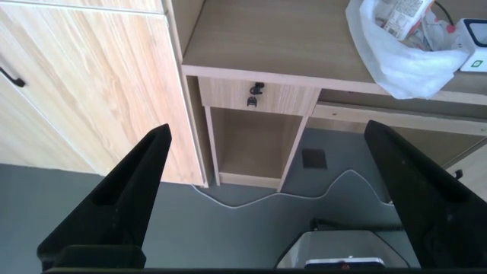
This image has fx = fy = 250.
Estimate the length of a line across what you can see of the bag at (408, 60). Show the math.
True size ≈ 20.5 cm
Opposite edges: (349, 25), (445, 83)
Apparent size = √((445 - 349)² + (83 - 25)²) = 112 px
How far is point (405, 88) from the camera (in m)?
0.431
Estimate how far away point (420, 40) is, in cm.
52.8
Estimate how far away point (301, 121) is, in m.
0.599
